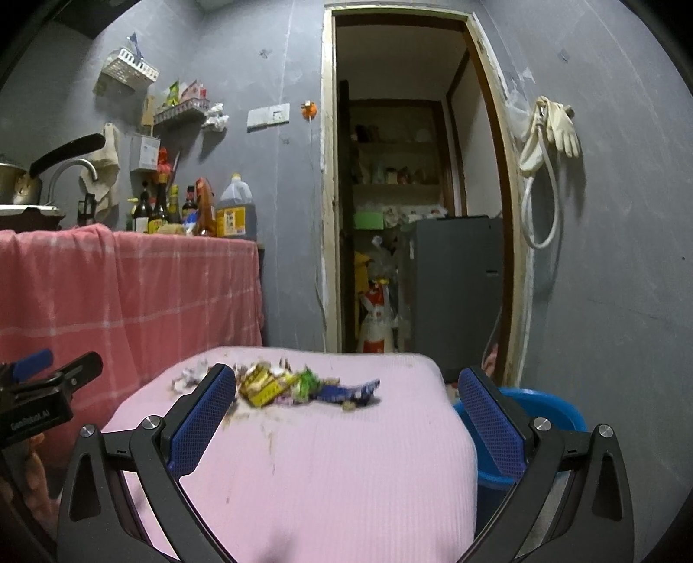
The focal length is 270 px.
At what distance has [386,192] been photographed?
81.10 inches

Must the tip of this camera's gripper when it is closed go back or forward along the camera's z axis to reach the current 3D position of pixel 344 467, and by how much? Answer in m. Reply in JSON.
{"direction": "forward", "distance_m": 0.069}

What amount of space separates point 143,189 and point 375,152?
5.988 feet

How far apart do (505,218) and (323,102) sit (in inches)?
32.71

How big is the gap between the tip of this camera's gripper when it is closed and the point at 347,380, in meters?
0.276

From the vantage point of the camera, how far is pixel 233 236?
2.642 ft

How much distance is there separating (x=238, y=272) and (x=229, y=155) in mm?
517

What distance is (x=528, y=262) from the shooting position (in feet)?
2.616

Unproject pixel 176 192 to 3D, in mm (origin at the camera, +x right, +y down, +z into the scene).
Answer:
(-658, -377, 849)

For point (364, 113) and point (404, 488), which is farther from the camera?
point (364, 113)

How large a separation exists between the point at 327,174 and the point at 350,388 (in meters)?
0.739

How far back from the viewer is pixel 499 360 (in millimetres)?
956

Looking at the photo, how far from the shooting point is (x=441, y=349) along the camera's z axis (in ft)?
4.081

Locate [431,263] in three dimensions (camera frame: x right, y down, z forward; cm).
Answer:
(40.7, -11.5, 119.2)

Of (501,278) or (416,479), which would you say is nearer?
(416,479)

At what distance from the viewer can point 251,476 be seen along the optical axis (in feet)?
0.576

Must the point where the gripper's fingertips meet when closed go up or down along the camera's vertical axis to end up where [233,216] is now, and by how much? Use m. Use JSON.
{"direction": "up", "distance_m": 0.274}

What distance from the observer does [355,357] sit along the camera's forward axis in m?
0.486

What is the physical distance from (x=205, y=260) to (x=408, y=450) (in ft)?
1.765

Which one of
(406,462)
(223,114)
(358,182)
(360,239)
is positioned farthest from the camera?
(358,182)

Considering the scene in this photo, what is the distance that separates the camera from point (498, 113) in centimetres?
76.5

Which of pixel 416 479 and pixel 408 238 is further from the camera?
pixel 408 238

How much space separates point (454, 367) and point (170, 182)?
1.604m

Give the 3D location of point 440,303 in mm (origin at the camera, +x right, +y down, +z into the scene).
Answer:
(463, 73, 1212)

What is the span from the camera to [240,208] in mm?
796

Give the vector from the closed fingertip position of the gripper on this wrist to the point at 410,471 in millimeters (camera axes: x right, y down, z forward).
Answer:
(58, 125, 60)

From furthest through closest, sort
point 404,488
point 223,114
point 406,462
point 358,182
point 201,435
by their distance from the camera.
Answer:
point 358,182
point 223,114
point 406,462
point 404,488
point 201,435
